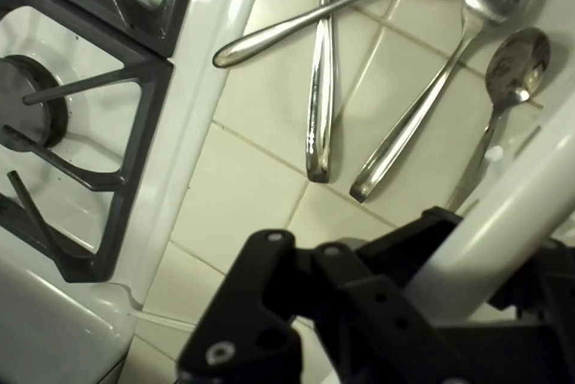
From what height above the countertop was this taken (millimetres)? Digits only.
271
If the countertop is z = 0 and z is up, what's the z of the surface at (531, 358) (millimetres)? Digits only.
196
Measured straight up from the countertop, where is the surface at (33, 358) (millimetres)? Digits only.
39
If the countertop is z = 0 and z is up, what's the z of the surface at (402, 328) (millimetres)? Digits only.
202
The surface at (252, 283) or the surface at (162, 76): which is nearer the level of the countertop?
surface at (162, 76)
